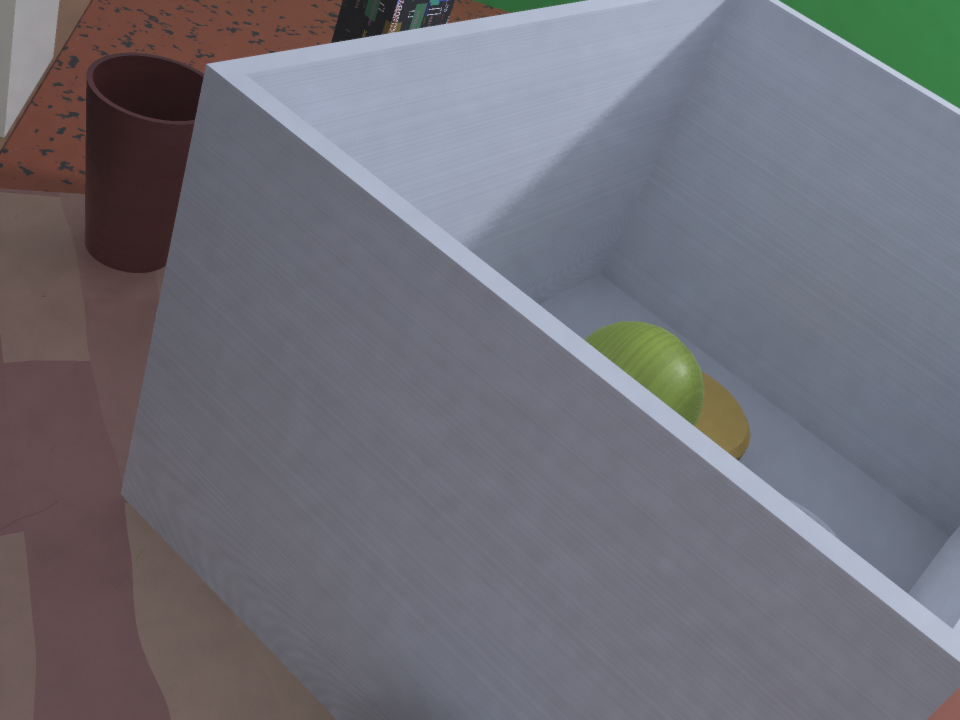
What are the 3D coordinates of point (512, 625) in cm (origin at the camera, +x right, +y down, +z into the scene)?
(1.1, 8.9, 38.7)

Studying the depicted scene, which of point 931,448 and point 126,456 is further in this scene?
point 931,448

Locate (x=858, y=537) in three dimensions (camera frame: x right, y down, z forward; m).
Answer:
(0.221, 0.104, 0.671)

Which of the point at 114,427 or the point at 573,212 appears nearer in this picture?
the point at 114,427

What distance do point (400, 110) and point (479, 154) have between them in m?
0.083

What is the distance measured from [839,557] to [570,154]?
376mm

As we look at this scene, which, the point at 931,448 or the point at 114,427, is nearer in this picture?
the point at 114,427

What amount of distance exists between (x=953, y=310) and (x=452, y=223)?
296 mm

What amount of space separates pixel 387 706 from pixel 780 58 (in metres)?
0.438

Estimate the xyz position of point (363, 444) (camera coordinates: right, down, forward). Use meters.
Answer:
(-0.041, 0.030, 0.405)

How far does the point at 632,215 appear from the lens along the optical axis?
768mm

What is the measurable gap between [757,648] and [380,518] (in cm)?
14.5

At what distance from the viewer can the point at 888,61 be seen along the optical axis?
3.823 ft

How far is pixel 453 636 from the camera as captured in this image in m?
0.408

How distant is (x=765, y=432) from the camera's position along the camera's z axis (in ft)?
2.365

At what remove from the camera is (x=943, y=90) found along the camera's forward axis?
3.895 ft

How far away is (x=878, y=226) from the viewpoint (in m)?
0.667

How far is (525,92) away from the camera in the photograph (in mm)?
554

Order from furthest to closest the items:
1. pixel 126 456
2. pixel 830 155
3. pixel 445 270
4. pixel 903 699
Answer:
pixel 830 155
pixel 126 456
pixel 445 270
pixel 903 699

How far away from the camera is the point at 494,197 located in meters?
0.600

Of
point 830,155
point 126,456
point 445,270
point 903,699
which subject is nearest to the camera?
point 903,699

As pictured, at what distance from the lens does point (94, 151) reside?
0.595 meters

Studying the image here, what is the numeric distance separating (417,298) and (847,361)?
0.421m
